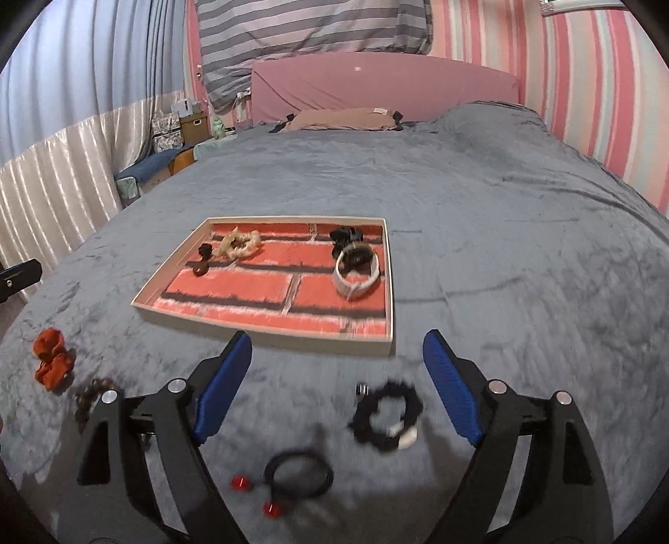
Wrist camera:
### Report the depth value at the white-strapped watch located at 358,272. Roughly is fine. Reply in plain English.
The white-strapped watch located at 358,272 has a depth from the camera of 14 inches.

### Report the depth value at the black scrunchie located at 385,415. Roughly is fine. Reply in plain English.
The black scrunchie located at 385,415 has a depth from the camera of 8 inches.

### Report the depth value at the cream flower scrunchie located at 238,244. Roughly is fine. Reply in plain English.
The cream flower scrunchie located at 238,244 has a depth from the camera of 16 inches.

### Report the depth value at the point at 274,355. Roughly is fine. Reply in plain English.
The point at 274,355 has a depth from the camera of 10 inches.

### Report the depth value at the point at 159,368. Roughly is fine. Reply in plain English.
The point at 159,368 has a depth from the camera of 9 inches.

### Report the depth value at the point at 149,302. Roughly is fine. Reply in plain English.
The point at 149,302 has a depth from the camera of 12 inches.

